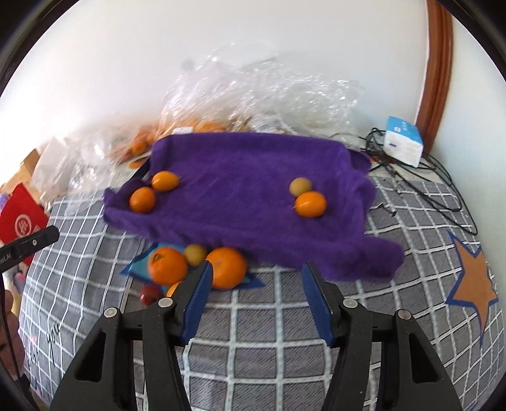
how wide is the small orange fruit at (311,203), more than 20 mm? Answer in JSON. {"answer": true}
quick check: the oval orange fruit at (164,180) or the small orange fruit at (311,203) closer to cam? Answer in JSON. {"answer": "small orange fruit"}
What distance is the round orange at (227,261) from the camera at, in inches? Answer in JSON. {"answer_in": 6.8}
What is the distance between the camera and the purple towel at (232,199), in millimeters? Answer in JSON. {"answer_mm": 257}
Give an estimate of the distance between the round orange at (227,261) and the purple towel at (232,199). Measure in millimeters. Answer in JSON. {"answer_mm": 106}
